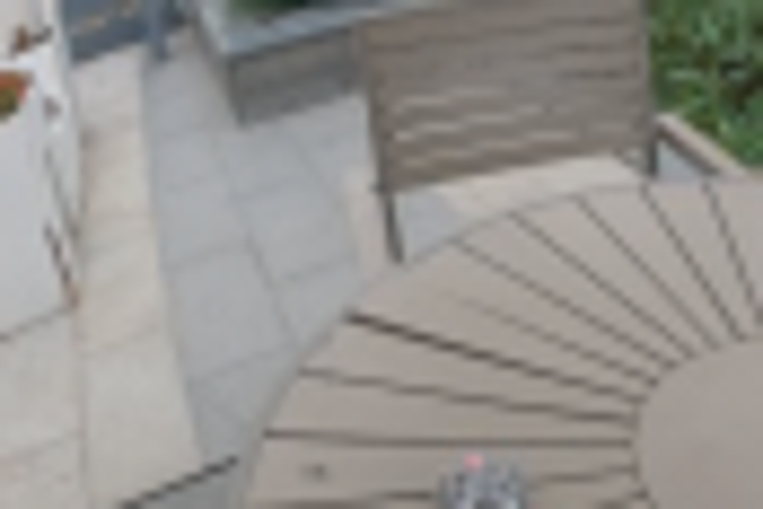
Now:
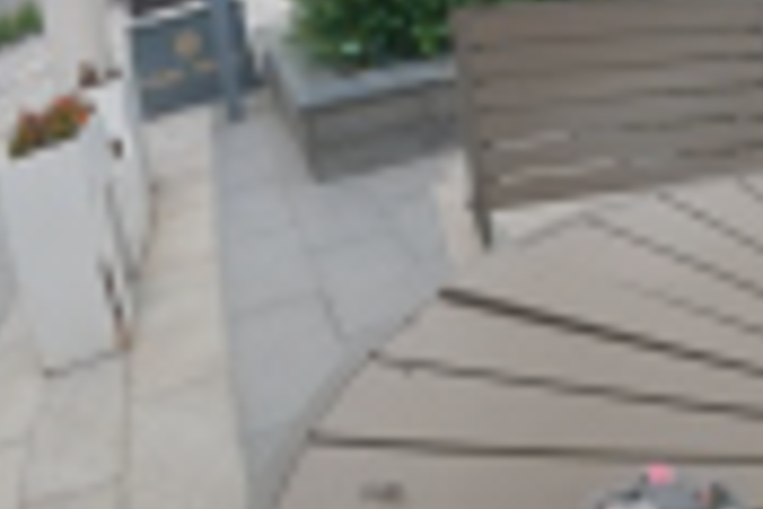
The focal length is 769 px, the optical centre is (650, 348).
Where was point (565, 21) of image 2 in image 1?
[455, 22]
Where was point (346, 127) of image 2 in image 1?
[267, 73]
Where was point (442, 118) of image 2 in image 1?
[358, 62]
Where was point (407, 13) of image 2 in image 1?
out of view
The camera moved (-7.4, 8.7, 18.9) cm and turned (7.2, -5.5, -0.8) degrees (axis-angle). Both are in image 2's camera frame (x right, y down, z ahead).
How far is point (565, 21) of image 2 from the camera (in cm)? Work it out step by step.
Match in image 1: (455, 22)
Lens distortion: too large to triangulate
Depth: about 104.1 cm
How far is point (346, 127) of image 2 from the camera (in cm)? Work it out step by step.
Match in image 1: (267, 73)
Lens distortion: too large to triangulate
Depth: about 291.0 cm
